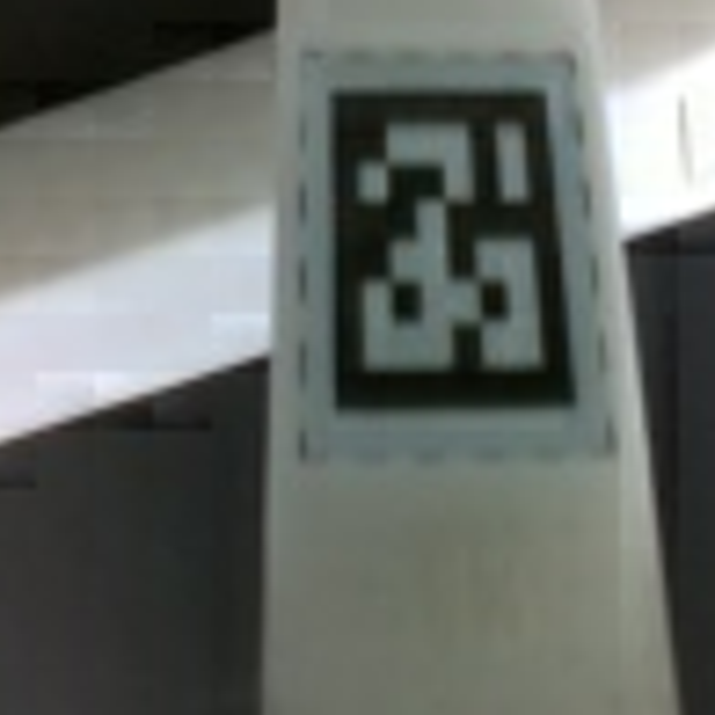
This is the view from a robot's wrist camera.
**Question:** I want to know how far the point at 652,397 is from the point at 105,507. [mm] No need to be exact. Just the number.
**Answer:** 132

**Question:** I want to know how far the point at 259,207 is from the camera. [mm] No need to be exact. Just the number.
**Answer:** 207

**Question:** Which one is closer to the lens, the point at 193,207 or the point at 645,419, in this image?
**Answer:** point at 193,207

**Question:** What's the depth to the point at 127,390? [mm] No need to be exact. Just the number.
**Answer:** 224

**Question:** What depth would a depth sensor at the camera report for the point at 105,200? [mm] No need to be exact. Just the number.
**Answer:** 219

